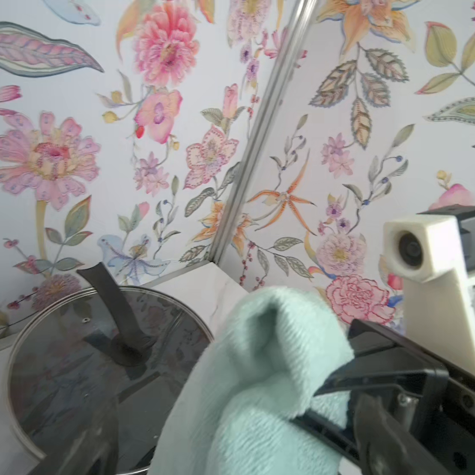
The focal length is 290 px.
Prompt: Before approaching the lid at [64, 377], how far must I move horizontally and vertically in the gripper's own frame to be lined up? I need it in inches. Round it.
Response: left 10 and down 10

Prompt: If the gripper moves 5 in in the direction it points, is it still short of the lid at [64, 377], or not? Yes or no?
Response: yes

